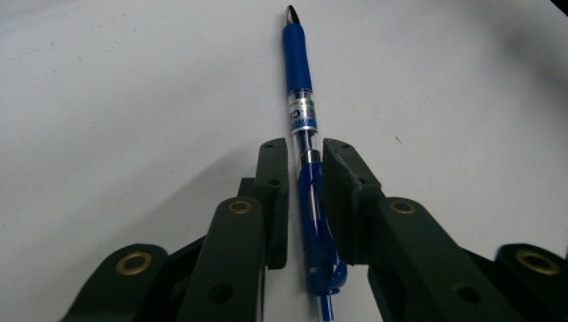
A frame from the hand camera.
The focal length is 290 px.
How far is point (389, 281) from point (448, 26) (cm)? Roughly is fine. 22 cm
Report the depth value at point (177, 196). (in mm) 110 mm
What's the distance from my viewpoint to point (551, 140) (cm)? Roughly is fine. 21 cm
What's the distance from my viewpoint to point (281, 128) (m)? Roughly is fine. 0.13 m
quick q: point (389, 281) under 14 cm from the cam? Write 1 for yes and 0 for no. 1
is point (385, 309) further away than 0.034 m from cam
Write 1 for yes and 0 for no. 1
